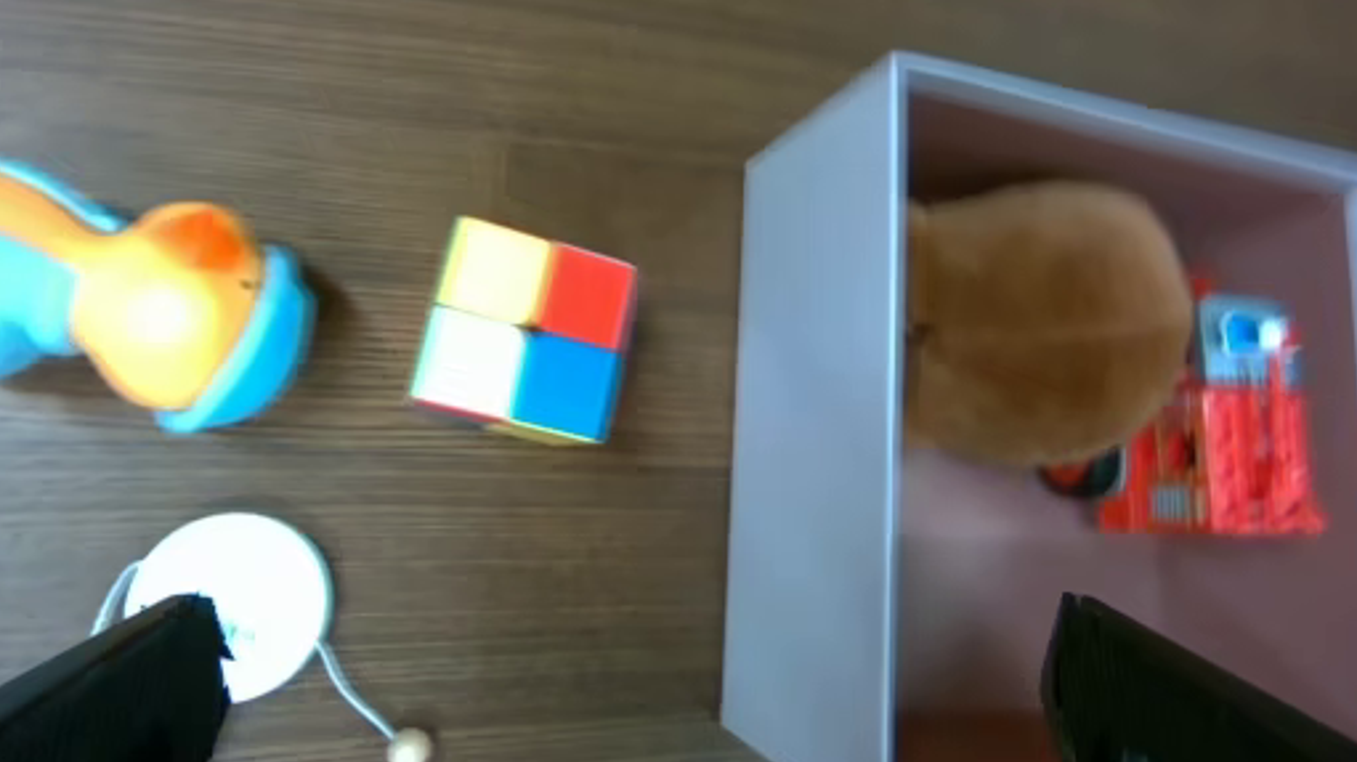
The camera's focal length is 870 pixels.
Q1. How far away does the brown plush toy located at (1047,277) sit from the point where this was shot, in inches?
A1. 9.5 in

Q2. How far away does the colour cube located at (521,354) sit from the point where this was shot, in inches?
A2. 8.8 in

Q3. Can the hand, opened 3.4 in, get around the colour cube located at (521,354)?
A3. Yes

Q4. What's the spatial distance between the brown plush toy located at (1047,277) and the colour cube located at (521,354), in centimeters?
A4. 14.7 cm

